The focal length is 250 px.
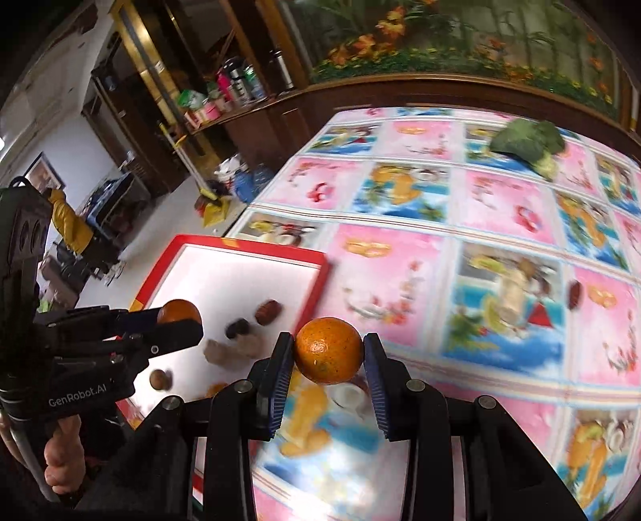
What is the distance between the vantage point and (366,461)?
5.82 inches

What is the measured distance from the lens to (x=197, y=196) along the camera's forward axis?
2.411m

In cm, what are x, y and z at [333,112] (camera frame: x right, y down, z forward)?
(4.1, -91.3, 115.8)

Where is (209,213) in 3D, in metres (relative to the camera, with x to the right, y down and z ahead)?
(-1.017, -0.536, 1.921)

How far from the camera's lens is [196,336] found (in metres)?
0.153

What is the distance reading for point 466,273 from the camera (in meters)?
0.213

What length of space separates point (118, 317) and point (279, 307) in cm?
15.3

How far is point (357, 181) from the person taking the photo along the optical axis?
347 millimetres

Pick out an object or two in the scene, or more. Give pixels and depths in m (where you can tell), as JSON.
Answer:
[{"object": "dark date-like fruit", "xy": [575, 295]}, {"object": "bright orange", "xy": [329, 356], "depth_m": 0.109}, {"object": "leafy green vegetable", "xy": [529, 142]}, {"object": "small brown round fruit", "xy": [159, 378], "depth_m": 0.211}]

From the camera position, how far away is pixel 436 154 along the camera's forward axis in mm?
340

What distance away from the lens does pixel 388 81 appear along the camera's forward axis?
0.881 metres

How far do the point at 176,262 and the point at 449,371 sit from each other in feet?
1.285

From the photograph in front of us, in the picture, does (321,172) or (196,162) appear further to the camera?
(196,162)

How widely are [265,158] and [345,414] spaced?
163.8 centimetres

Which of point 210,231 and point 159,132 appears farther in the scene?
point 159,132

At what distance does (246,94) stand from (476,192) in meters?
1.656

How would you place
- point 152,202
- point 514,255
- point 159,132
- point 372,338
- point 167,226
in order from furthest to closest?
point 152,202 > point 159,132 > point 167,226 > point 514,255 > point 372,338

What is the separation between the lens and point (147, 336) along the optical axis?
4.57 inches
